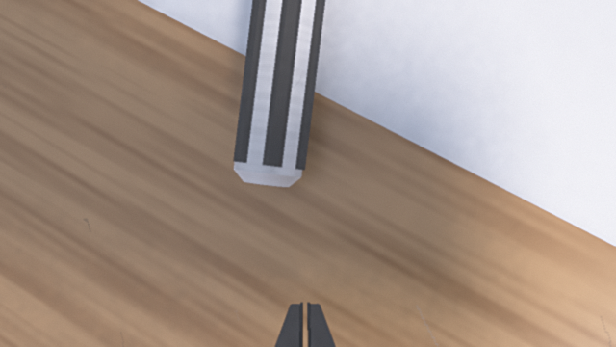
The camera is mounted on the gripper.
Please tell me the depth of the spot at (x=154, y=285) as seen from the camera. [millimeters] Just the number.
172
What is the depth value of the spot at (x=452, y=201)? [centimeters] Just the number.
15
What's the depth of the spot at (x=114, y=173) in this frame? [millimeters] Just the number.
175
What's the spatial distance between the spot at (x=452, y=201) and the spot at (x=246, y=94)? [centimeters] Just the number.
6
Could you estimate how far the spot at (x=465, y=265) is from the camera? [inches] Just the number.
6
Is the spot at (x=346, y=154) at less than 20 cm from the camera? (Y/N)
Y
